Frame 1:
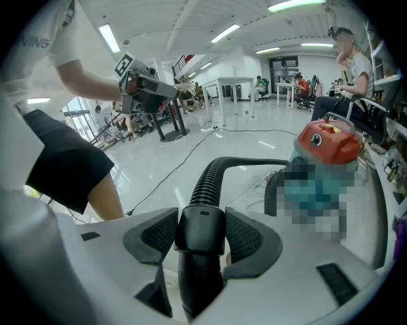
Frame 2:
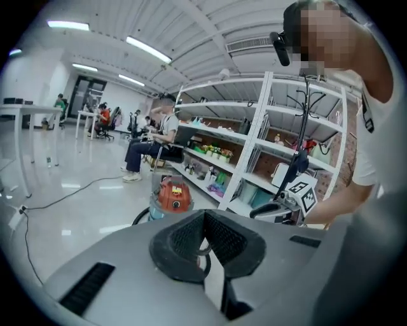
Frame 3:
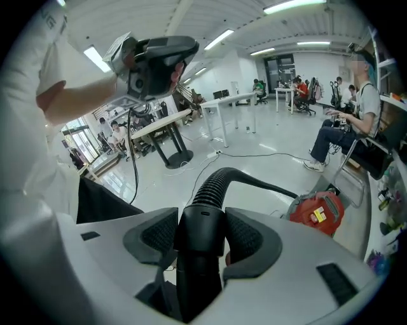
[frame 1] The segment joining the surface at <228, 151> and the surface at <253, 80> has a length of 162 cm.
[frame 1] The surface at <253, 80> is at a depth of 135 cm.
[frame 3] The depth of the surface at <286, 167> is 94 cm.
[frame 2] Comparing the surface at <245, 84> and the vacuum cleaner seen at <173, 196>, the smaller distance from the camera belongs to the vacuum cleaner seen at <173, 196>.
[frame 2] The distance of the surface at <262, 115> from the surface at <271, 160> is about 83 cm.
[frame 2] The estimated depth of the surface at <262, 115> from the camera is 98 cm.
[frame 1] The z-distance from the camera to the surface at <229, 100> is 502 cm.
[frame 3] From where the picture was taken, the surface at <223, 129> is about 150 cm away.
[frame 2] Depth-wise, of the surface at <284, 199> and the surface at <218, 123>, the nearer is the surface at <284, 199>.
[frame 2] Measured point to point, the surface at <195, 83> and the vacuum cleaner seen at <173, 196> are 352 cm apart.
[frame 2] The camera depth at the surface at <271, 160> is 144 cm.
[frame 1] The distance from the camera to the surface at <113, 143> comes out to 294 cm.
